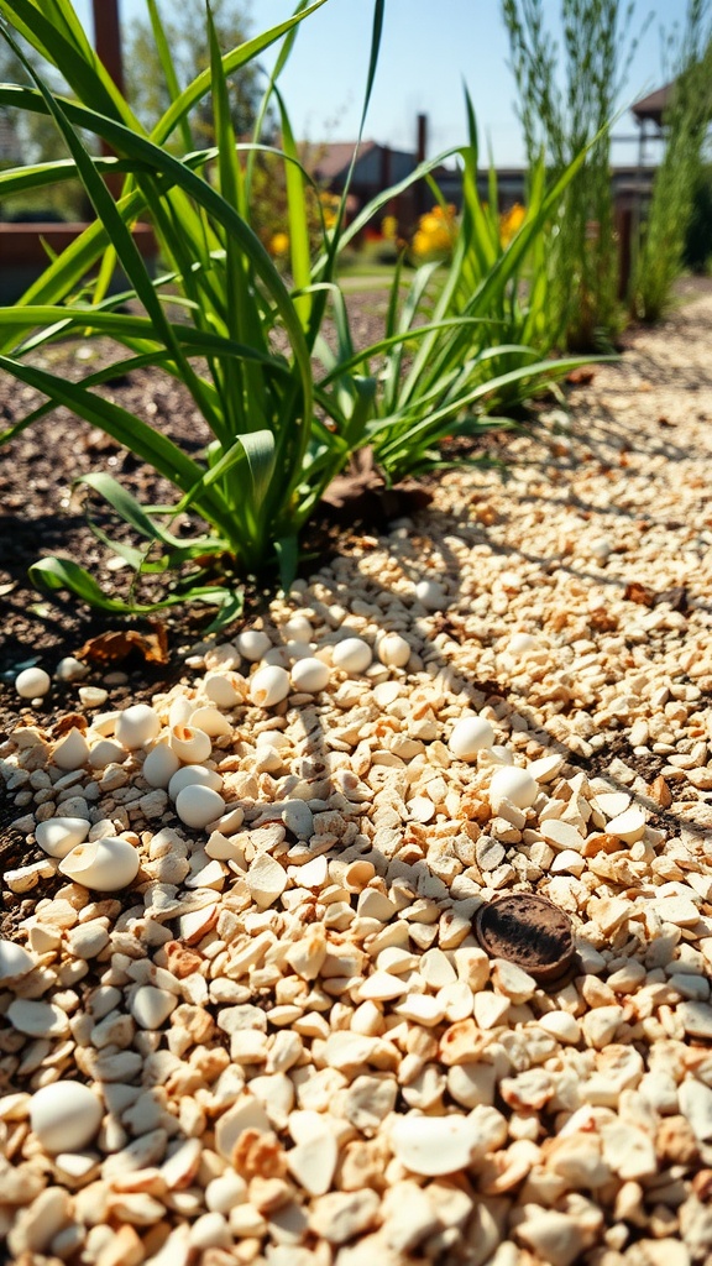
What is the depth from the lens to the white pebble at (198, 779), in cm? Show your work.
Edge pixels: (167, 790), (222, 779)
Actual size across the view: about 2.2 cm
Apparent size = sqrt((222 - 167)^2 + (790 - 779)^2) = 56 px
Focal length: about 1080 px
Depth = focal length * actual size / apparent size = 1080 * 2.2 / 56 = 42.4 cm
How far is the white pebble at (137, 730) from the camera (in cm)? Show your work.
Edge pixels: (138, 704), (138, 750)
Actual size across the view: about 1.9 cm
Apparent size = 750 - 704 = 46 px
Depth = focal length * actual size / apparent size = 1080 * 1.9 / 46 = 44.6 cm
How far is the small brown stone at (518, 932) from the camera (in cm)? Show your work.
Edge pixels: (475, 936), (574, 936)
Actual size across the view: about 3.3 cm
Apparent size = 574 - 475 = 99 px
Depth = focal length * actual size / apparent size = 1080 * 3.3 / 99 = 36.0 cm
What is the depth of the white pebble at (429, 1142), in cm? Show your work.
Edge pixels: (390, 1144), (479, 1144)
Actual size across the view: about 2.4 cm
Apparent size = 479 - 390 = 89 px
Depth = focal length * actual size / apparent size = 1080 * 2.4 / 89 = 29.1 cm
